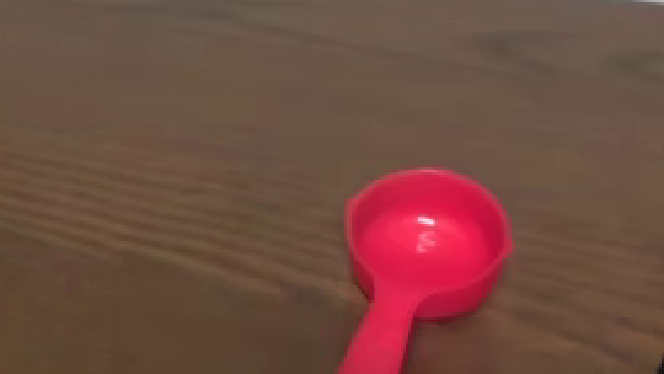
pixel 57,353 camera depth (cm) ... 30.6
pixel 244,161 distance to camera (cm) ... 40.6
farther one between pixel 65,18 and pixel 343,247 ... pixel 65,18
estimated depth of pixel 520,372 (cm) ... 31.0
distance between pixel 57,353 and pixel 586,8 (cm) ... 42.9
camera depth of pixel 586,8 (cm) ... 56.6
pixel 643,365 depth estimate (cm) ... 31.5
